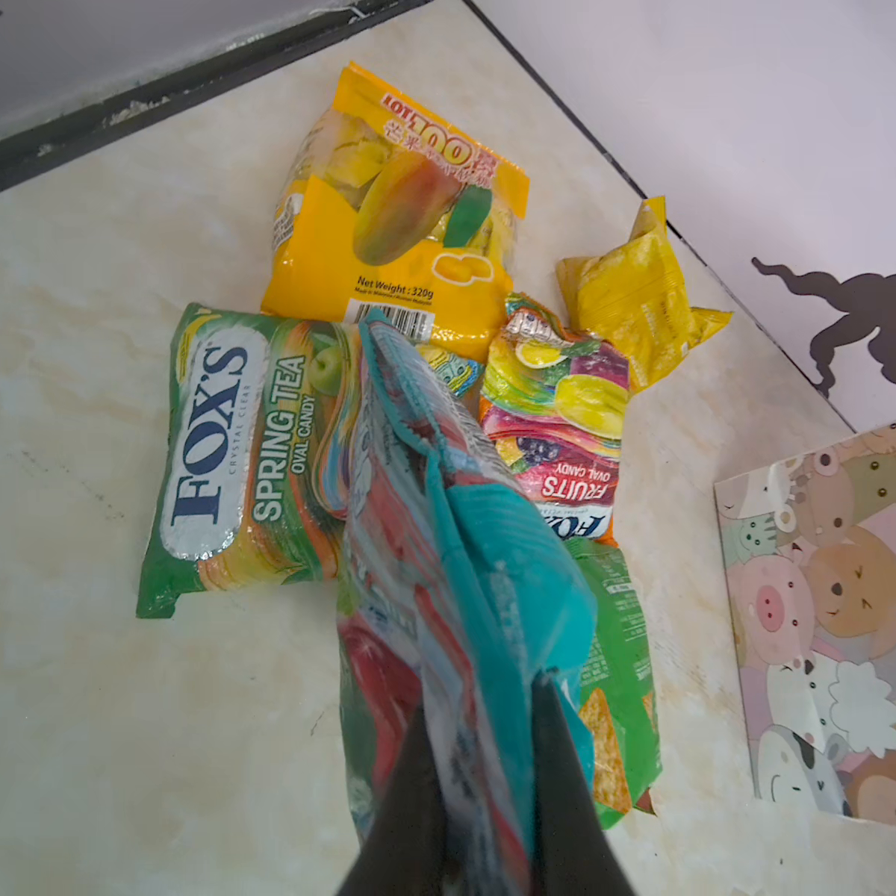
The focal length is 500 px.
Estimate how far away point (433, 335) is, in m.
0.263
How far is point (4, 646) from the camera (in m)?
0.184
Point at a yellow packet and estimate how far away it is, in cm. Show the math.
Position in the image: (626, 296)
Endpoints: (610, 252), (684, 356)
Size in pixels = sqrt((684 - 610)**2 + (356 - 252)**2) = 128 px
Actual size ~ 8.5 cm
Distance from the camera = focal length * actual size / size in pixels = 500 * 8.5 / 128 = 33.2 cm
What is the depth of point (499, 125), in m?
0.455
